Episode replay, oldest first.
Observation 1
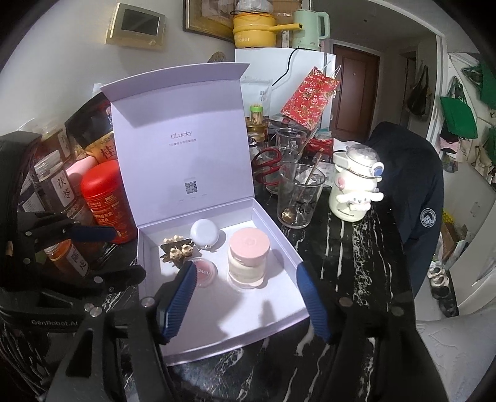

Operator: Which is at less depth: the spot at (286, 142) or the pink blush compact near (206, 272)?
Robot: the pink blush compact near (206, 272)
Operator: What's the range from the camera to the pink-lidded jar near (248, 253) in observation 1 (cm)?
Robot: ~22.1 cm
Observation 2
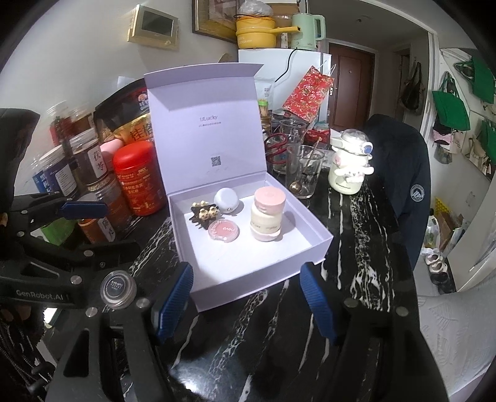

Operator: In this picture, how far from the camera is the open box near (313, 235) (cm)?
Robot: ~31.7 cm
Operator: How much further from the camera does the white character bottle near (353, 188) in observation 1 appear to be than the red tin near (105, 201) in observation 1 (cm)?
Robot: ~5.9 cm
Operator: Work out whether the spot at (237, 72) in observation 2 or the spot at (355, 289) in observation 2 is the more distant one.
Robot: the spot at (237, 72) in observation 2
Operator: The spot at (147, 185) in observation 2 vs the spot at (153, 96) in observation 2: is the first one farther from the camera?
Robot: yep
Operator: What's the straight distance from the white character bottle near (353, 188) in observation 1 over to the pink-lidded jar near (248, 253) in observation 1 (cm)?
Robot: ~25.4 cm
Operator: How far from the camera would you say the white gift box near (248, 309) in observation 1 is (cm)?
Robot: ~25.0 cm
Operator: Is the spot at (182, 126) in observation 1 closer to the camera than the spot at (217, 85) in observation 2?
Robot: yep
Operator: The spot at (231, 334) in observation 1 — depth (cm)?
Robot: ~22.0 cm
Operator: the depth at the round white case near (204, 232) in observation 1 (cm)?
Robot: ~31.2 cm
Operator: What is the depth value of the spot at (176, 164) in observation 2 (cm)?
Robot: ~34.5 cm
